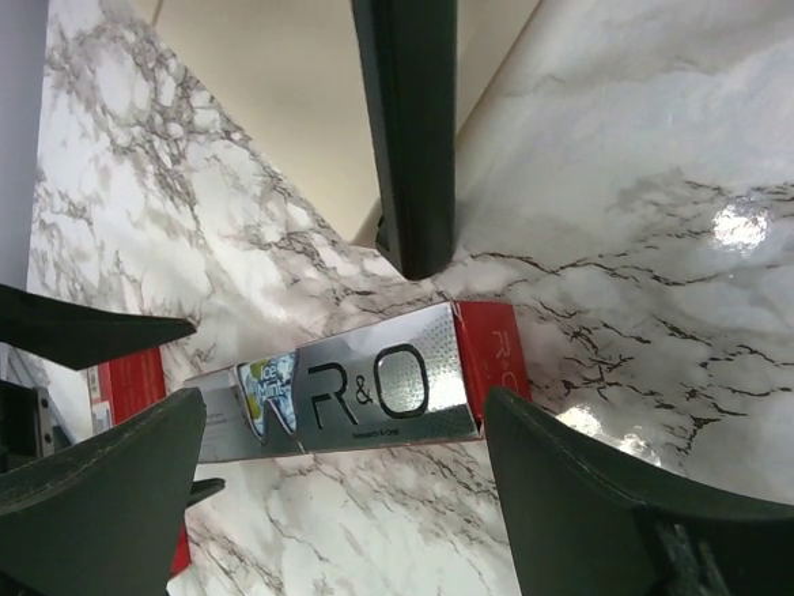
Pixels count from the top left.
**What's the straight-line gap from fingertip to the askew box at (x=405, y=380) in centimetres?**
The askew box at (x=405, y=380) is 4.3 cm away.

